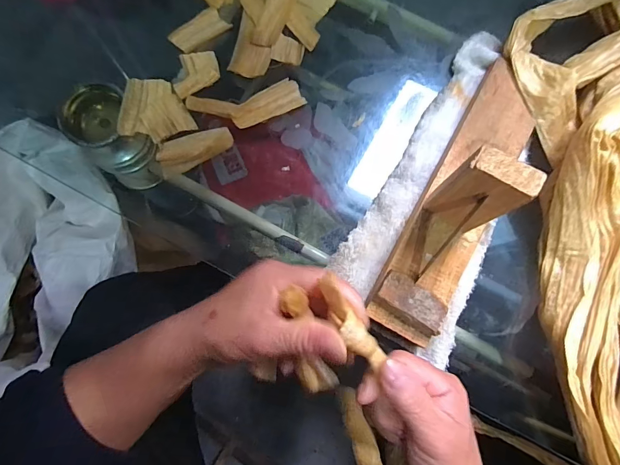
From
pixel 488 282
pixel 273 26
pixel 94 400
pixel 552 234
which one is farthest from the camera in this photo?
pixel 488 282

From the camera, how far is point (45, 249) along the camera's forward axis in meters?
0.423

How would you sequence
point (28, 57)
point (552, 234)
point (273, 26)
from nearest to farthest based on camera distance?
1. point (552, 234)
2. point (273, 26)
3. point (28, 57)

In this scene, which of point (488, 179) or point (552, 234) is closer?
point (488, 179)

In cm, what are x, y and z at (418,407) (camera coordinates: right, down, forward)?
(6.9, 11.2, 24.1)

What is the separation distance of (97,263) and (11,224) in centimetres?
17.4

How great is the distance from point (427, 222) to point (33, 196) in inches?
21.75

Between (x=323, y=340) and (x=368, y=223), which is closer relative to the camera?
(x=323, y=340)

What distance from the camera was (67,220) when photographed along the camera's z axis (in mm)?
441

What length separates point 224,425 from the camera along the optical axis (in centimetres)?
72.0

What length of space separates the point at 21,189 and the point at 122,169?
210 mm

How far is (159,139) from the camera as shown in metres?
0.350

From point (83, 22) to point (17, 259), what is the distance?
341 mm

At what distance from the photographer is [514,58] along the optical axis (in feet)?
1.180

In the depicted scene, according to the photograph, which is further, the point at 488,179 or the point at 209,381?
the point at 209,381

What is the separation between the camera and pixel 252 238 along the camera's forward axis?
579mm

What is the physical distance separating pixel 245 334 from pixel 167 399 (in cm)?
10.7

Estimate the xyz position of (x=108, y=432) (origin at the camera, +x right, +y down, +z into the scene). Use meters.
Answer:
(-0.153, 0.152, 0.272)

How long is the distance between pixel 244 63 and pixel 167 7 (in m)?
0.357

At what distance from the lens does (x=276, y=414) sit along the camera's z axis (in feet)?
2.489

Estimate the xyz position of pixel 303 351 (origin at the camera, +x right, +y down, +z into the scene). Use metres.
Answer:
(-0.005, 0.075, 0.234)

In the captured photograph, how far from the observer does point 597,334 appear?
310 mm

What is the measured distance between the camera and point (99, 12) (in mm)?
499
